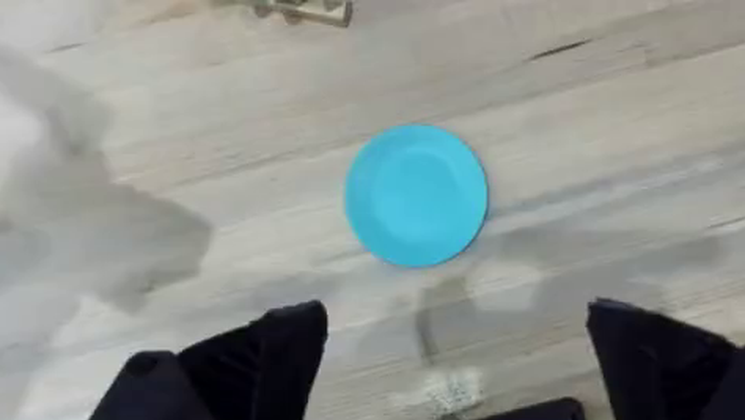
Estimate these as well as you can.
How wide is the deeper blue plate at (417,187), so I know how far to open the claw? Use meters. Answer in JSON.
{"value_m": 0.113}
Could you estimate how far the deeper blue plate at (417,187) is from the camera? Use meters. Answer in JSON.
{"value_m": 0.465}
